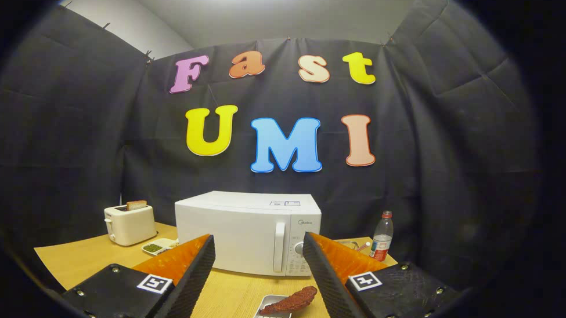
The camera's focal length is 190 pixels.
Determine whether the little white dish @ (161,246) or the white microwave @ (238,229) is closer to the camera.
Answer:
The white microwave.
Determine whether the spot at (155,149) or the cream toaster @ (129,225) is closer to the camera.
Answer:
The cream toaster @ (129,225).
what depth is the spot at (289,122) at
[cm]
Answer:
92.3 cm.
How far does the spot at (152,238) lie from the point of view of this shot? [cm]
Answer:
61.4 cm.
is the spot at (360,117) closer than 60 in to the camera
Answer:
Yep.
